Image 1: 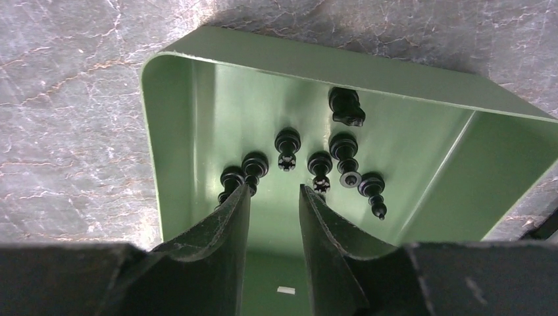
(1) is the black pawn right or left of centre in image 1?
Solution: Right
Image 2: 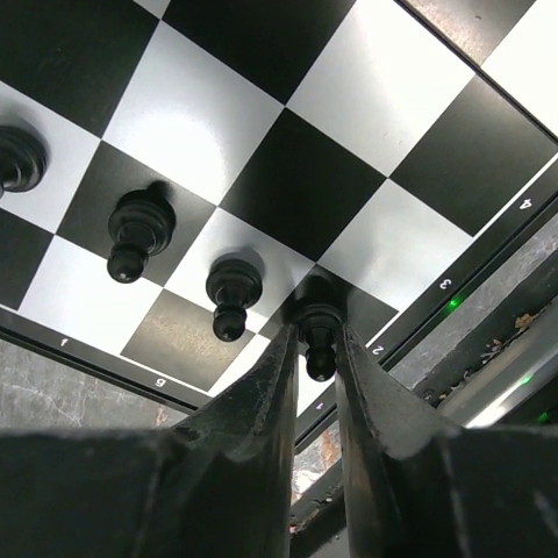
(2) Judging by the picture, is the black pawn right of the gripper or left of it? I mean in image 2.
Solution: Left
